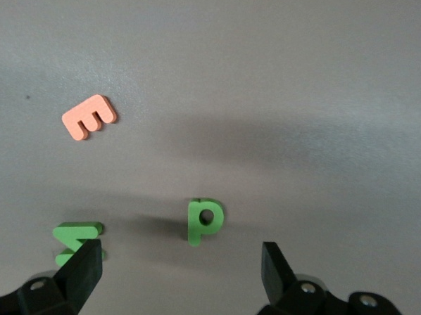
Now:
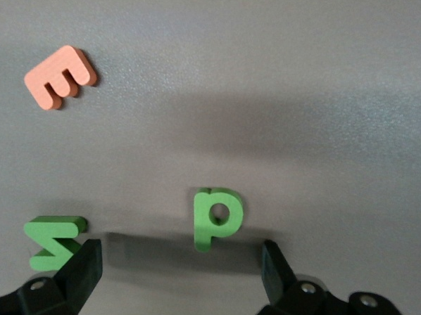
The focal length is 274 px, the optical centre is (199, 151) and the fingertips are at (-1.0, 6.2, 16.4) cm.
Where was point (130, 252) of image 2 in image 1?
[138, 248]
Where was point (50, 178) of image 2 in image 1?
[75, 192]
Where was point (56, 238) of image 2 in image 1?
[79, 239]
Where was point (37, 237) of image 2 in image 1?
[64, 238]
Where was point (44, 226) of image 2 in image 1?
[69, 230]
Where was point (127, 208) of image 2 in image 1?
[136, 214]
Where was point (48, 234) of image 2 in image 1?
[73, 236]
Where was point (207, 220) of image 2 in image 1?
[198, 222]
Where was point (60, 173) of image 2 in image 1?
[84, 188]
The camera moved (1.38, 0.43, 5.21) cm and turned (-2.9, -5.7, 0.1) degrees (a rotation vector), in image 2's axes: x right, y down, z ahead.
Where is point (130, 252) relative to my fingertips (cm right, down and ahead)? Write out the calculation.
In image 1: (138, 248)
Lens distortion: small
With the camera's turn undone = (138, 248) rotated by (2.9, 5.7, -0.1) degrees = (167, 231)
Disparity in x = 167 - 130 = 37 px
Pixels from centre = 167 - 199 = -32 px
Depth = (focal length · move right - pixels from centre · move ahead) / disparity = (274 · 1.38 - (-32) · 5.21) / 37 = (378.12 - (-166.72)) / 37 = 544.84 / 37 = 14.7 cm
Right of the camera = (x - centre x) · depth / focal length = (130 - 199) · 14.7 / 274 = -3.7 cm
Down from the camera = (y - centre y) · depth / focal length = (252 - 151) · 14.7 / 274 = 5.4 cm
Offset = (right, down, depth) - fingertips = (-3.7, 5.4, 14.7) - (-1.0, 6.2, 16.4) = (-2.7, -0.8, -1.7) cm
Between the fingers? maybe
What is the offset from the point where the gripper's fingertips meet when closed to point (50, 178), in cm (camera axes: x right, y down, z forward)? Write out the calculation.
In image 1: (75, 192)
Lens distortion: small
With the camera's turn undone = (75, 192) rotated by (2.9, 5.7, -0.1) degrees = (107, 177)
Disparity in x = 107 - 50 = 57 px
Pixels from centre = 107 - 199 = -92 px
Depth = (focal length · move right - pixels from centre · move ahead) / disparity = (274 · 1.38 - (-92) · 5.21) / 57 = (378.12 - (-479.32)) / 57 = 857.44 / 57 = 15.0 cm
Right of the camera = (x - centre x) · depth / focal length = (50 - 199) · 15.0 / 274 = -8.2 cm
Down from the camera = (y - centre y) · depth / focal length = (178 - 151) · 15.0 / 274 = 1.5 cm
Offset = (right, down, depth) - fingertips = (-8.2, 1.5, 15.0) - (-1.0, 6.2, 16.4) = (-7.2, -4.7, -1.4) cm
Between the fingers? no
